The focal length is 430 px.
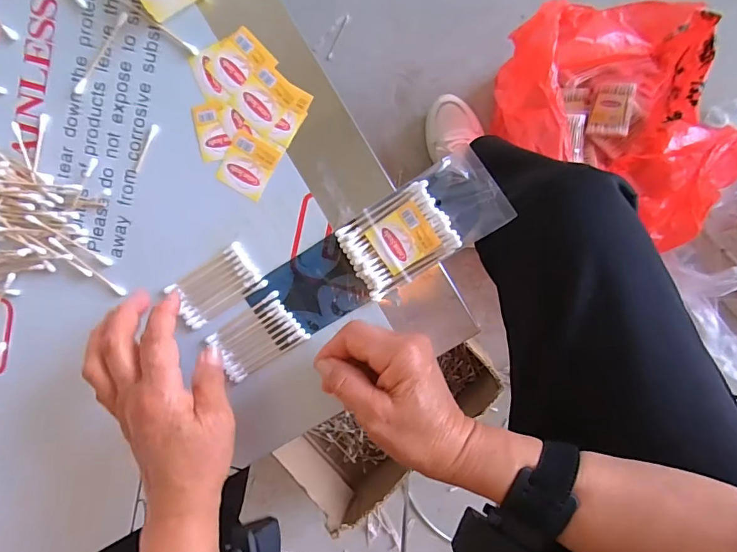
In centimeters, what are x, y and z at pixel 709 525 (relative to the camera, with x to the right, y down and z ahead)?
(17.4, 12.8, 21.2)

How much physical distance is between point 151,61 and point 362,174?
0.619ft

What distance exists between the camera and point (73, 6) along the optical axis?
353 millimetres

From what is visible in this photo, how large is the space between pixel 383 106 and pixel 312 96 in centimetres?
49.0

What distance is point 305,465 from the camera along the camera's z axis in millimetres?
719

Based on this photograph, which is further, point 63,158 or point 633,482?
point 63,158

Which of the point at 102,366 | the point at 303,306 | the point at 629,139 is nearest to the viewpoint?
the point at 102,366

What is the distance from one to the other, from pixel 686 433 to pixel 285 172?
1.070 feet

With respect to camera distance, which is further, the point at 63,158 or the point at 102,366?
the point at 63,158

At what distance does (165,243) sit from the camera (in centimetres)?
36.1

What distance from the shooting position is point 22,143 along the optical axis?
35.8cm

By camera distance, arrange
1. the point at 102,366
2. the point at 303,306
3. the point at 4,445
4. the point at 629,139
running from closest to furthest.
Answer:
the point at 102,366, the point at 303,306, the point at 4,445, the point at 629,139

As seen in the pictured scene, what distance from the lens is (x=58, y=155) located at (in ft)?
1.193

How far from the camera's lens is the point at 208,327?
356 mm

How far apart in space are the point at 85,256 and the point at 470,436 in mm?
330

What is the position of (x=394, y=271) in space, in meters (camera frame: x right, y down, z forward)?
(0.020, -0.003, 0.328)

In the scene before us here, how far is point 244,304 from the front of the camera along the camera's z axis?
1.155 ft

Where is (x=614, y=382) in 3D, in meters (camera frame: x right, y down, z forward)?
(0.161, 0.069, 0.275)

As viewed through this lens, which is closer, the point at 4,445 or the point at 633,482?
the point at 633,482

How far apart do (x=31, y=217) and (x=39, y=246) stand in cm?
2.3

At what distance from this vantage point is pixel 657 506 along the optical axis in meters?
0.227

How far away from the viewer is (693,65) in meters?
0.586

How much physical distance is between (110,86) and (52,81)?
0.048 metres
